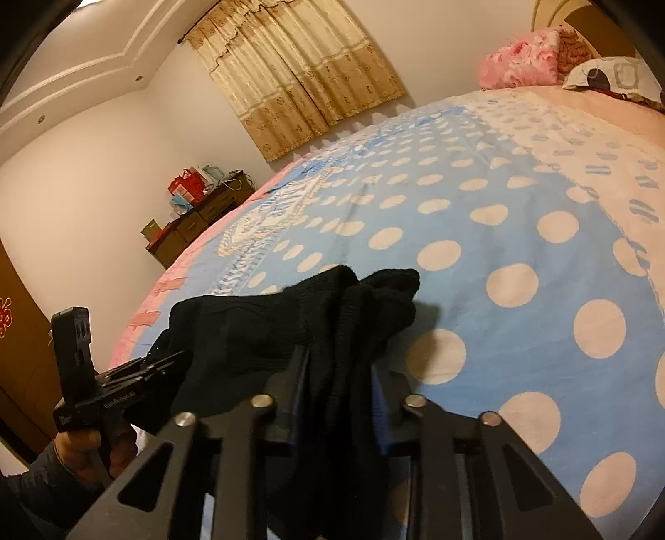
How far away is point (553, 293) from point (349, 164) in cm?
54.1

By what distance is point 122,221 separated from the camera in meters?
1.758

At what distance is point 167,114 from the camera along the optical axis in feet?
6.870

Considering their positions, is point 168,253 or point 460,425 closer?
point 460,425

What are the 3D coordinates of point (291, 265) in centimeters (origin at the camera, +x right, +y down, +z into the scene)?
(-4.9, -2.3, 28.4)

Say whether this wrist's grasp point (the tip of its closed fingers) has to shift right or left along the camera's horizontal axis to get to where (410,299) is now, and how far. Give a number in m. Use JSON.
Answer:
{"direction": "right", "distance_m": 0.037}

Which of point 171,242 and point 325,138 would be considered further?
point 325,138

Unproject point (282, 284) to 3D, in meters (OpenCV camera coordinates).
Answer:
(-0.055, -0.002, 0.262)

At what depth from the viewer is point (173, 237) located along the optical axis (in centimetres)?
177.9

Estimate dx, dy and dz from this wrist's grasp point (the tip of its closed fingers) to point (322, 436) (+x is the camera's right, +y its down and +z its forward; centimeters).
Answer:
(-0.6, 2.4, -4.0)

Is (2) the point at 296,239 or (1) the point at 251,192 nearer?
(2) the point at 296,239

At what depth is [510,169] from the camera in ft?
0.644

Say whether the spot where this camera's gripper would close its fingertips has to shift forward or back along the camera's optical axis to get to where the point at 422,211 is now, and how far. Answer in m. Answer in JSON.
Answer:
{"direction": "forward", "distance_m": 0.089}

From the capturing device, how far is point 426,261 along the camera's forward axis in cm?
16.7

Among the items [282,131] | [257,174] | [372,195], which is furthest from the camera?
[257,174]

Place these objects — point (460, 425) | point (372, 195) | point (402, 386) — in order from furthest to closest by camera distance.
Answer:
1. point (372, 195)
2. point (402, 386)
3. point (460, 425)

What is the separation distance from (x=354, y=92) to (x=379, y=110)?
0.274m

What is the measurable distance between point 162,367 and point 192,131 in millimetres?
3161

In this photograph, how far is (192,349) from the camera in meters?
0.222

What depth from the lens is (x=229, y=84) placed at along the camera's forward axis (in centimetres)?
177.1

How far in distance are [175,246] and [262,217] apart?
1.724 metres

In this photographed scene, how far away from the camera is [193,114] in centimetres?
207.9

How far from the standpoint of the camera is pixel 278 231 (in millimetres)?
428

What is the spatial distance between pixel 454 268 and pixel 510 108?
1.790 ft

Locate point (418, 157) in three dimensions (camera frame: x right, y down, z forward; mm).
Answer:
(129, -200, 347)

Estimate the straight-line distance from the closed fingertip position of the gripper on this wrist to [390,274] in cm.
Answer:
5.2

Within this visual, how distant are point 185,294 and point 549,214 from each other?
1.943ft
